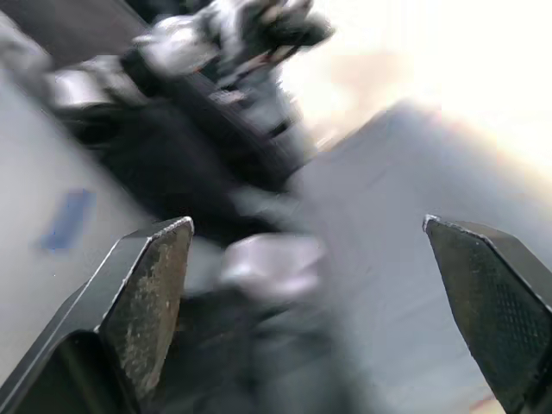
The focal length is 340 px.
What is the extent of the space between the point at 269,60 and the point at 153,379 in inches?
15.32

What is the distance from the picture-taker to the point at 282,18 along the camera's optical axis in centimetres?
33.8

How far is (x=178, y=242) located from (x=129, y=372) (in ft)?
0.112

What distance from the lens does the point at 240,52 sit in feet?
1.271

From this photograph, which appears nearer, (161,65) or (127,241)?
(127,241)

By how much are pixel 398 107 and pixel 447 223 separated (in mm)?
263

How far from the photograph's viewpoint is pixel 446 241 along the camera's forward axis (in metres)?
0.088

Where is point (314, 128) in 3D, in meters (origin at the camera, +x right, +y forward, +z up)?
(0.051, 0.458, 0.107)

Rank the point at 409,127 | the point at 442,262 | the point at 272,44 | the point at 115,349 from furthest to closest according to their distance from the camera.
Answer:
the point at 272,44 > the point at 409,127 > the point at 442,262 > the point at 115,349

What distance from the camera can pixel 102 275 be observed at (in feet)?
0.211

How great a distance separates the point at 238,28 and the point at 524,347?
378mm

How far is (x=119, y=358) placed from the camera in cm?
5.9

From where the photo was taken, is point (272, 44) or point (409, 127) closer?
point (409, 127)

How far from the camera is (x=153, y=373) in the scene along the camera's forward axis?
2.78 inches

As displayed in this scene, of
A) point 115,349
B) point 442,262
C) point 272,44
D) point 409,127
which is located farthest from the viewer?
point 272,44

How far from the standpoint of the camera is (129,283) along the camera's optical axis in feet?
0.204

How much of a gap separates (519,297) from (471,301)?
17mm

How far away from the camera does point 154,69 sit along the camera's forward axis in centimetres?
39.6

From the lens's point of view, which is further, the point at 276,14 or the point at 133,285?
the point at 276,14

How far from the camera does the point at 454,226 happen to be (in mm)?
84

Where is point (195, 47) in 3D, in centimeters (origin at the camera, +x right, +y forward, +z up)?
(-9.7, 40.5, 19.2)

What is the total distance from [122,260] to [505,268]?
0.247 feet

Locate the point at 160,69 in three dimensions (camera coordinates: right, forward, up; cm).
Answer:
(-13.7, 40.0, 16.4)
